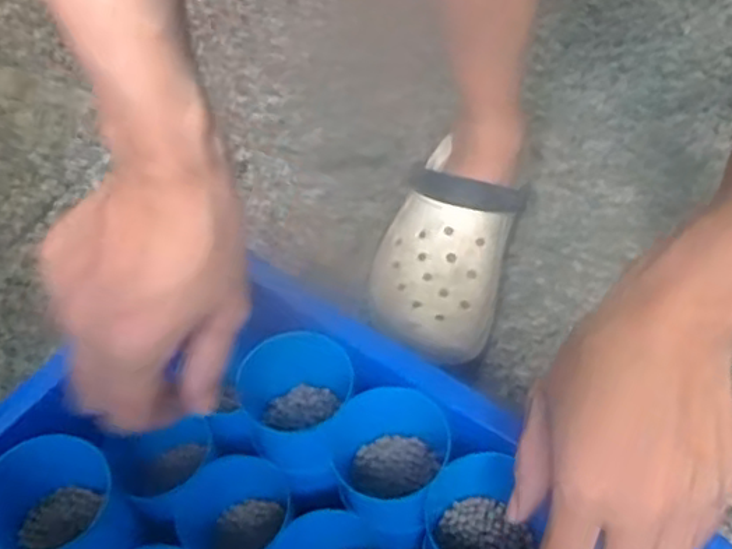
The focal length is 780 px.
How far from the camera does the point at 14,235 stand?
2.320 feet

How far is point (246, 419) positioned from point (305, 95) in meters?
0.440

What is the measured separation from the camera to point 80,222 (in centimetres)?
33.2

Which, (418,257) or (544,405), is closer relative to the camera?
(544,405)

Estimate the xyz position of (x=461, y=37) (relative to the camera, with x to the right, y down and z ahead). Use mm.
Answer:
(64, -155, 515)

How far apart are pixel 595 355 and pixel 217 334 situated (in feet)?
0.537

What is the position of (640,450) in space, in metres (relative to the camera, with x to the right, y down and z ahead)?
(0.100, 0.064, 0.276)

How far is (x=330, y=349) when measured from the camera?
1.471 feet

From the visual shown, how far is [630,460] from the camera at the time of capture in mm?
275

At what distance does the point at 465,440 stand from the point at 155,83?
0.736 ft

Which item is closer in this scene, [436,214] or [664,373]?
[664,373]

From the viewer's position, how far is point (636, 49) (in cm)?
82.2

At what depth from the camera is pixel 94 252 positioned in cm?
32.6

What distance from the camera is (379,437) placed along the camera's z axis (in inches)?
17.80

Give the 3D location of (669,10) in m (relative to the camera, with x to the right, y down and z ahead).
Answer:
(0.338, -0.293, 0.856)

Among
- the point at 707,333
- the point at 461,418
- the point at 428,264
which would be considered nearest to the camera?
the point at 707,333

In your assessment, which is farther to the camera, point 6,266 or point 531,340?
point 6,266

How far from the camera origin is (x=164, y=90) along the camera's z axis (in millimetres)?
299

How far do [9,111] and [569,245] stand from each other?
22.26 inches

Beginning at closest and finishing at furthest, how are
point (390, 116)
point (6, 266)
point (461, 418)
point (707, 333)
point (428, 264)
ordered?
point (707, 333) < point (461, 418) < point (428, 264) < point (6, 266) < point (390, 116)

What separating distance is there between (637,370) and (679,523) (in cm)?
5.9

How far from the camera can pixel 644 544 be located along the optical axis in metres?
0.282

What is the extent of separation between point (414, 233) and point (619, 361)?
347 millimetres
